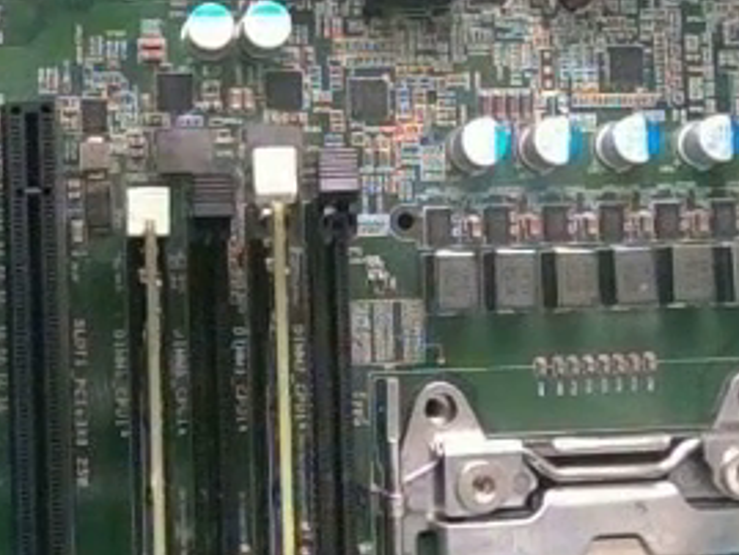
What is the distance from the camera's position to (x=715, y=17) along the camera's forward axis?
0.663 ft

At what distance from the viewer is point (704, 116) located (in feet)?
0.661

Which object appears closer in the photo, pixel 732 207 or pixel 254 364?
pixel 254 364

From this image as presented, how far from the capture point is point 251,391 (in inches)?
7.14

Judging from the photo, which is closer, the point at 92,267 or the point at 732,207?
the point at 92,267

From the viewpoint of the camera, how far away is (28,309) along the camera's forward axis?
6.84 inches

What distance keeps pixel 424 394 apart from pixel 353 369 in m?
0.013

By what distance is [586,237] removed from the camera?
0.196m

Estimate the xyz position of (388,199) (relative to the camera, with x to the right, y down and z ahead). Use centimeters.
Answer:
(0.3, -1.4, 19.0)

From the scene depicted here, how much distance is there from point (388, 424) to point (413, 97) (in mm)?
56

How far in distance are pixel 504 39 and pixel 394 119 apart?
0.024 meters

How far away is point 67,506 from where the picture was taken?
0.176m

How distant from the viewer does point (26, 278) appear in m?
0.173

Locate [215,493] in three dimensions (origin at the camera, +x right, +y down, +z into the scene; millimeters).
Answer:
(-26, 36, 180)

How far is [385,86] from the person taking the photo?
0.620ft

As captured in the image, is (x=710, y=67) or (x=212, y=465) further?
(x=710, y=67)

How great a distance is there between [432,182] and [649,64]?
0.146 ft

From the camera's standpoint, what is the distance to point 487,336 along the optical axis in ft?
0.631

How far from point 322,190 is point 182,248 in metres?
0.025

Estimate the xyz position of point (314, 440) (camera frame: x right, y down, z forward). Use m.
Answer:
(-0.009, 0.027, 0.181)

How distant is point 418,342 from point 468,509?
0.029 meters
